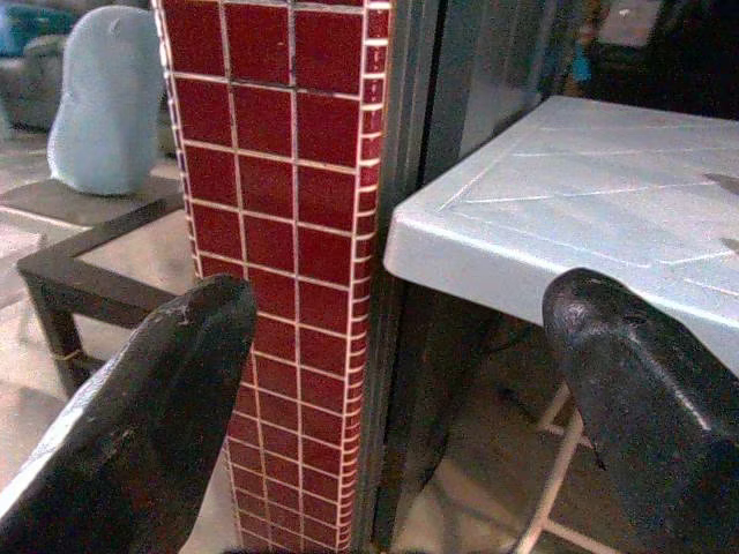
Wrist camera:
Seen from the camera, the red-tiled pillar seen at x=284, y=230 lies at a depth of 350 mm.
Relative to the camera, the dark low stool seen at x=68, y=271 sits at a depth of 767 mm.
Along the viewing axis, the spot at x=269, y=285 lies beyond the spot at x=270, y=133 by 70 mm.
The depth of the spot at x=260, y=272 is 379 mm.
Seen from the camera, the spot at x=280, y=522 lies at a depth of 598 mm.
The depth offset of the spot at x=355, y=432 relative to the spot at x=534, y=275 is 195 mm.
